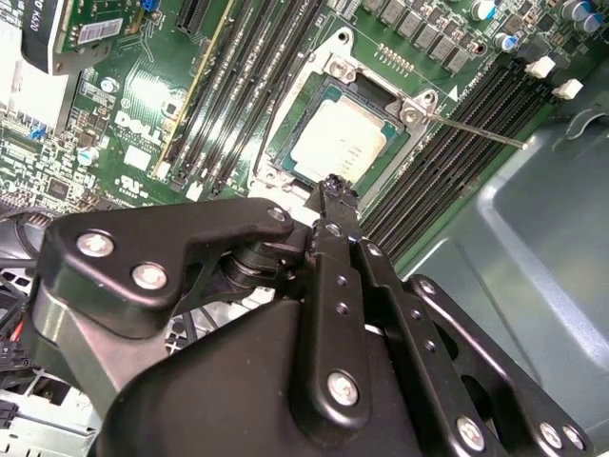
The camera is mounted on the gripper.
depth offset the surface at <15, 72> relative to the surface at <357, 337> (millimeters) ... 107
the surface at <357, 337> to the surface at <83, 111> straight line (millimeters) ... 202
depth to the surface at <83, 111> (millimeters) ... 204
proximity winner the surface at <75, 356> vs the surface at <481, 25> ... surface at <75, 356>
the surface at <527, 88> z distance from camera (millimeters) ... 193
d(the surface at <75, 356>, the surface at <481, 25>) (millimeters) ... 210
